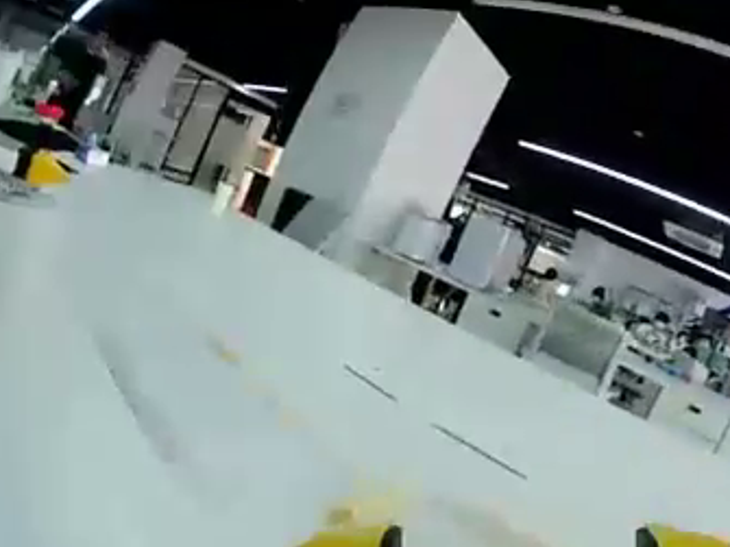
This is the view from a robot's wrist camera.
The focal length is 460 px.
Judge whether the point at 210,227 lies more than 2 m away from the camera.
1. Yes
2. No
2
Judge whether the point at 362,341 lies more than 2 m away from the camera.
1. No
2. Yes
1
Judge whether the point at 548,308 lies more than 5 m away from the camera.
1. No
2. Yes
1
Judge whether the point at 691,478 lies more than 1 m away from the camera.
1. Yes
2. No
2
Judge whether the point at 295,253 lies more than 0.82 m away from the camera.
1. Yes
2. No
1
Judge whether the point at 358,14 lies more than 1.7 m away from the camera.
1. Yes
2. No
1
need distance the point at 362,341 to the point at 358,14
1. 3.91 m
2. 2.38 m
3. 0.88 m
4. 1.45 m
1
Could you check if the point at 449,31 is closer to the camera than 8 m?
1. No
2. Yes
2
